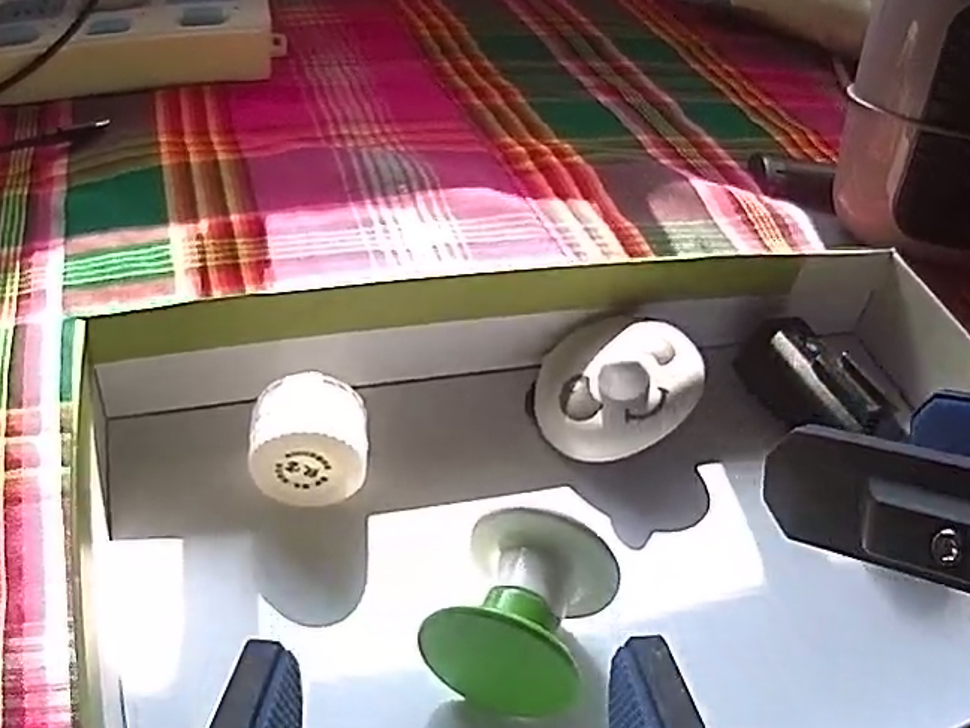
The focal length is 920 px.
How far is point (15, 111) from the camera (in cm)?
34.6
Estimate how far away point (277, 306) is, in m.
0.221
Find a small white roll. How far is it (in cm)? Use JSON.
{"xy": [304, 435], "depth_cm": 20.1}
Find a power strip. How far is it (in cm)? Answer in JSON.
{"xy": [5, 57], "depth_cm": 33.5}
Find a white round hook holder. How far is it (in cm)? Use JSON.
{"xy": [618, 387], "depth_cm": 22.9}
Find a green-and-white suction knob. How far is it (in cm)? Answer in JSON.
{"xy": [508, 631], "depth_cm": 16.5}
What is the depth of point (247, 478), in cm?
22.1
